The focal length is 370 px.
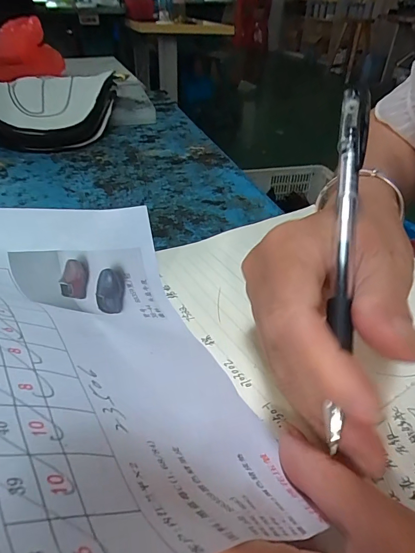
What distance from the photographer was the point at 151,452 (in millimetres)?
109

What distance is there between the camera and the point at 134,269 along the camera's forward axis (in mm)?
233

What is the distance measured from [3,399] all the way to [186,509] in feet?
0.17

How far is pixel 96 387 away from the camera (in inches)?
4.69

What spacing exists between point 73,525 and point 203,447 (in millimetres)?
64

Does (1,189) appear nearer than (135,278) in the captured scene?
No

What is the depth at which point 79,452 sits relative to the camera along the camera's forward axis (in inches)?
3.47

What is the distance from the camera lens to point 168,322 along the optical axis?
0.692ft

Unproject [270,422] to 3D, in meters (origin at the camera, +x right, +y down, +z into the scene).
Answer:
(0.028, 0.066, 0.167)

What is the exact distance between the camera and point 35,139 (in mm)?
448

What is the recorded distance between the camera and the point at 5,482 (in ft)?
0.23

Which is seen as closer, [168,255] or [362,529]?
[362,529]

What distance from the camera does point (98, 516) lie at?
0.07 m

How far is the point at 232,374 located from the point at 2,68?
2.789 feet

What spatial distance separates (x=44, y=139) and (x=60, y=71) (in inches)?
18.11

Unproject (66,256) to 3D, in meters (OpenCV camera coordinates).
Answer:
(-0.082, -0.012, 0.216)

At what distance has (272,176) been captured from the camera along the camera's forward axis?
1.62 m

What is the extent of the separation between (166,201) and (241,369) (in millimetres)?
215

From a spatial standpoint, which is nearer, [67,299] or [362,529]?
[362,529]

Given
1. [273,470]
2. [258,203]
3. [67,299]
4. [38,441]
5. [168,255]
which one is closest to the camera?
[38,441]

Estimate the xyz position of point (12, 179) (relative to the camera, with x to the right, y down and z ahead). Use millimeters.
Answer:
(-203, -101, 387)

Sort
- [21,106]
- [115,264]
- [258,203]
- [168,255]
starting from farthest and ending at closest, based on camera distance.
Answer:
[21,106], [258,203], [168,255], [115,264]

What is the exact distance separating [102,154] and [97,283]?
288 mm
